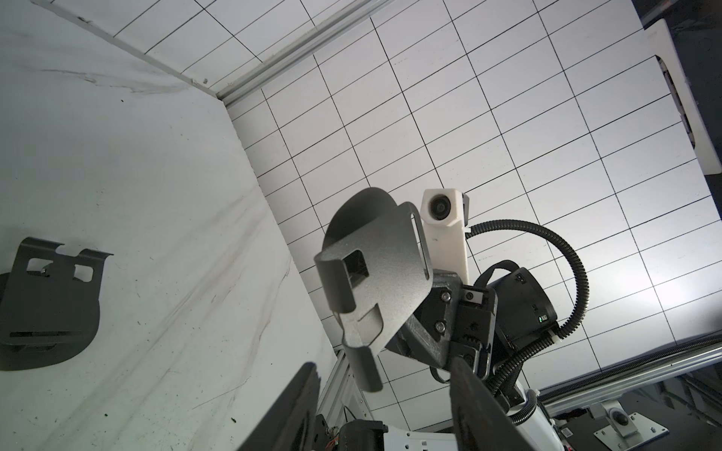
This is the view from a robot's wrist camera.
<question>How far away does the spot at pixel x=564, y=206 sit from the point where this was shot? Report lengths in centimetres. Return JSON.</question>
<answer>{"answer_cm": 60}</answer>
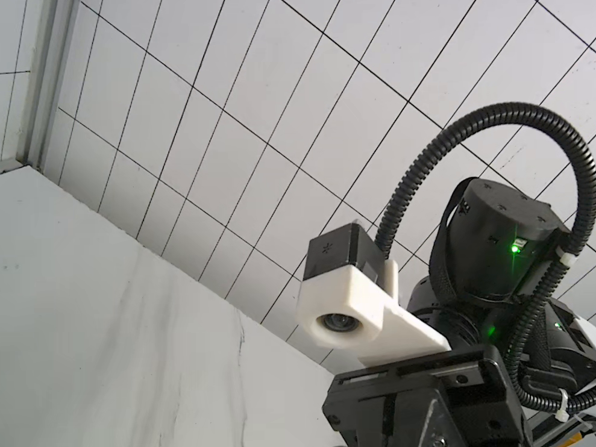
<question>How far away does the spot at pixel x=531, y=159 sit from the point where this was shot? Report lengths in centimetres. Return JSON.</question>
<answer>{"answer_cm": 55}</answer>
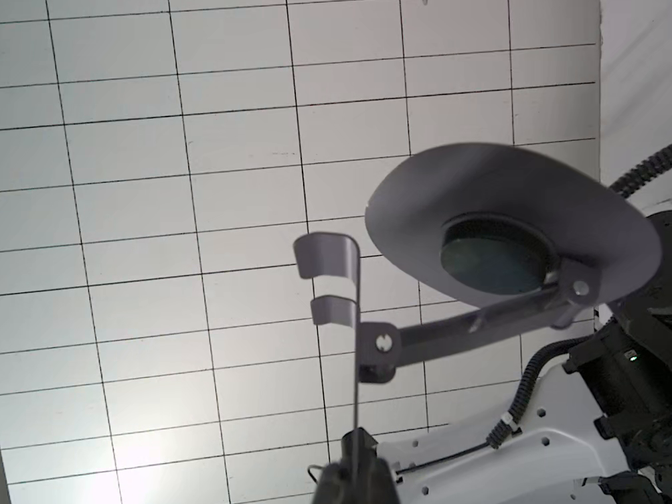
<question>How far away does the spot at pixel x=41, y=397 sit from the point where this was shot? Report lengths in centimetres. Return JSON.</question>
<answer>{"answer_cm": 73}</answer>
